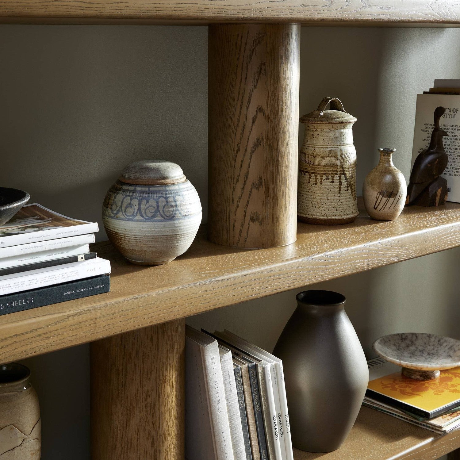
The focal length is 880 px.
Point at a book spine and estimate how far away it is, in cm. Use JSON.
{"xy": [400, 404], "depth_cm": 209.2}
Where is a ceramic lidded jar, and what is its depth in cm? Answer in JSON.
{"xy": [327, 166], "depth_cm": 183.2}
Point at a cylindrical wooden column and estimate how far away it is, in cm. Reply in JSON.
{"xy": [254, 134], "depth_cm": 162.2}
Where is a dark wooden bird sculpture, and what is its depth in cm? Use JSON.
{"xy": [429, 170], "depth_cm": 199.9}
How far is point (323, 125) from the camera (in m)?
1.818
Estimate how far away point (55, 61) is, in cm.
166.9
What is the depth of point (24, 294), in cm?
140.2
